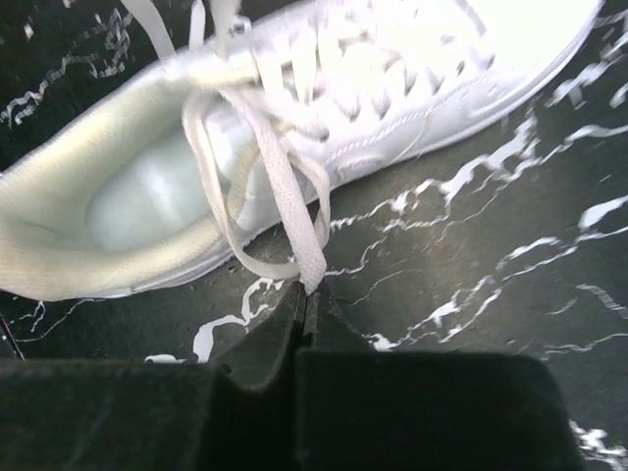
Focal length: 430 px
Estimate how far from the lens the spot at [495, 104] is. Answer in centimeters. 18.2 centimeters
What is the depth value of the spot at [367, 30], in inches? 6.1 inches
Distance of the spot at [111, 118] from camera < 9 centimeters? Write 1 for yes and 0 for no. 0
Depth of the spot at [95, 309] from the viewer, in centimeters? 25.7 centimeters
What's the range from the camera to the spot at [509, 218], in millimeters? 231 millimeters
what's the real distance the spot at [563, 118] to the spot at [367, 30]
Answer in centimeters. 13.8 centimeters
